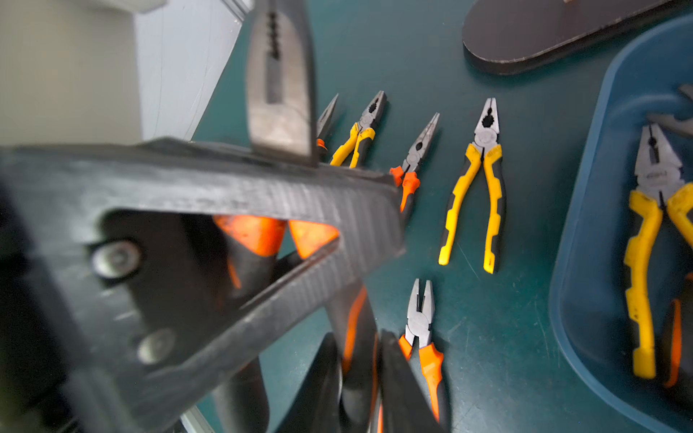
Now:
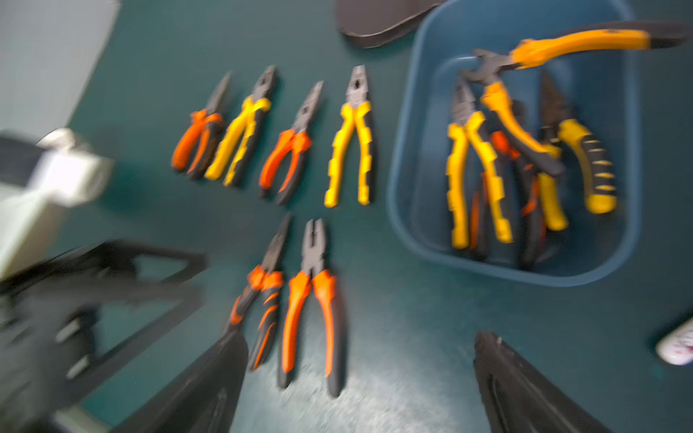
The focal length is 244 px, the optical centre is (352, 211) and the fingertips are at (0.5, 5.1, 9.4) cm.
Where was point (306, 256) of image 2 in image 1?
[411, 320]
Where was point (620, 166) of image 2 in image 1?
out of view
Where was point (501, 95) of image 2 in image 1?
out of view
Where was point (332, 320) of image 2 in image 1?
[440, 412]
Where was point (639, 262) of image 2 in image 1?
out of view
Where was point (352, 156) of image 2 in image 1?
[469, 207]
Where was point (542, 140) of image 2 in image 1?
out of view
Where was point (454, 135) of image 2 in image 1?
[641, 209]
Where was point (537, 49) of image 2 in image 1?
out of view
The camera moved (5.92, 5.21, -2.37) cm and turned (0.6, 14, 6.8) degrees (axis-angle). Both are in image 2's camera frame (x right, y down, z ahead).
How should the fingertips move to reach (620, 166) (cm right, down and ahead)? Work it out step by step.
Same point in image 1: out of view, so can't triangulate
Depth by eye ≈ 17.7 cm
Right of the camera ≈ 19.6 cm
Down from the camera ≈ -3.1 cm
Offset = (right, down, depth) − fingertips = (19.6, -3.1, 17.7) − (0.5, 5.1, 9.4) = (19.1, -8.2, 8.3) cm
Would closing now pinch that exact spot? no
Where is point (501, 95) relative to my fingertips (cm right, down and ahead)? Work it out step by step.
Same point in image 1: out of view, so can't triangulate
Depth by eye ≈ 23.0 cm
Right of the camera ≈ 14.1 cm
Down from the camera ≈ -10.2 cm
Offset = (right, down, depth) − fingertips = (14.1, -10.2, 23.0) − (0.5, 5.1, 9.4) = (13.6, -15.3, 13.6) cm
Would closing now pinch that exact spot? no
